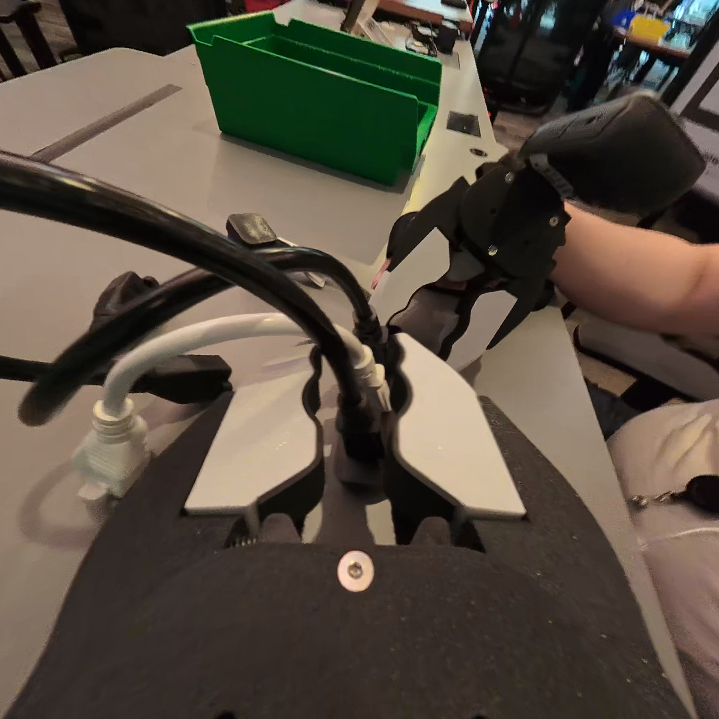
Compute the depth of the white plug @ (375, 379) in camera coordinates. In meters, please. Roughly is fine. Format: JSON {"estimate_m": 0.15}
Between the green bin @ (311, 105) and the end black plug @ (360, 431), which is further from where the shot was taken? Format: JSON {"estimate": "green bin"}
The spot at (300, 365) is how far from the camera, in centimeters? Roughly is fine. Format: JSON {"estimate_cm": 11}
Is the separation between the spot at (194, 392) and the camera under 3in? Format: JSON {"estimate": false}
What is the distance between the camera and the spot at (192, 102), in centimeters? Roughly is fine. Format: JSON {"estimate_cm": 47}
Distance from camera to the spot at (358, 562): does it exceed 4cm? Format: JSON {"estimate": true}
